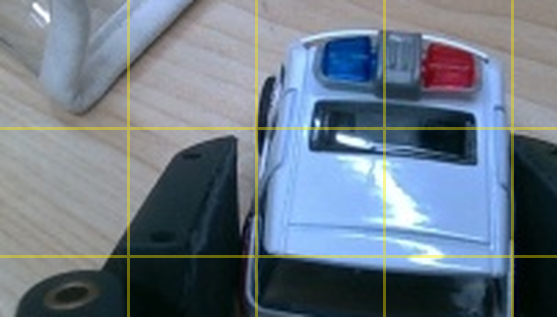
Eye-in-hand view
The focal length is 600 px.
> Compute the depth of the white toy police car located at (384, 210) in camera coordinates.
70 mm
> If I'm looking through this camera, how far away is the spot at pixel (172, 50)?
136 mm
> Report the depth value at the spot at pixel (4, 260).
114 mm
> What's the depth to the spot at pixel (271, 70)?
131 mm
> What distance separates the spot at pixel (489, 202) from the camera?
70 mm
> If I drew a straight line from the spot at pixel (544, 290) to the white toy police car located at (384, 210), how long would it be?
25 mm
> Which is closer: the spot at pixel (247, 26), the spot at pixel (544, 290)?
The spot at pixel (544, 290)
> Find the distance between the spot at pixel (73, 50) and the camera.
119 mm
